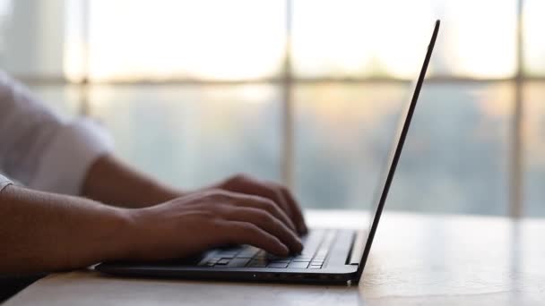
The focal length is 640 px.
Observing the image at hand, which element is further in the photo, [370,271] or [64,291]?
[370,271]

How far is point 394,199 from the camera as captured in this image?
2.27 metres

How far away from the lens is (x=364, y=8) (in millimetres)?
2178

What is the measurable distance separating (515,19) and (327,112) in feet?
2.28

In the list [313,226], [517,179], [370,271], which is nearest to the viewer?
[370,271]

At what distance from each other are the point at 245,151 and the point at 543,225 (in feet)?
4.27

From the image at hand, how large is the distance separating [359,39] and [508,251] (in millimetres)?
1401

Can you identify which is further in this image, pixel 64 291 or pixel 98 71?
pixel 98 71

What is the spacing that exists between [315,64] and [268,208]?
4.91 feet

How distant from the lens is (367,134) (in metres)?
2.27

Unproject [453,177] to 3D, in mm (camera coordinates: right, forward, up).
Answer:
(631, 2229, -86)

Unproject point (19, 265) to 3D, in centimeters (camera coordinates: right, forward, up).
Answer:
(-27, 69, -12)

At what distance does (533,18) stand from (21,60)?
5.98ft

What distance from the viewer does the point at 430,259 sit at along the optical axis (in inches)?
32.8

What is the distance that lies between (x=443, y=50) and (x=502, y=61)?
0.20 meters

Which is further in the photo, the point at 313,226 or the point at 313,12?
the point at 313,12

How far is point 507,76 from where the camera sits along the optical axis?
2.13m

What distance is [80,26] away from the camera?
2.36 metres

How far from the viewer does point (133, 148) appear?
2.40 m

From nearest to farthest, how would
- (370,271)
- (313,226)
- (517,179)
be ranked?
(370,271) < (313,226) < (517,179)

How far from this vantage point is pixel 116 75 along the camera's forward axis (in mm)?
2348

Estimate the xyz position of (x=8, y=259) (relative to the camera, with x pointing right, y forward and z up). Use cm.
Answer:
(-28, 69, -11)

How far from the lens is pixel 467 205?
2.25 m
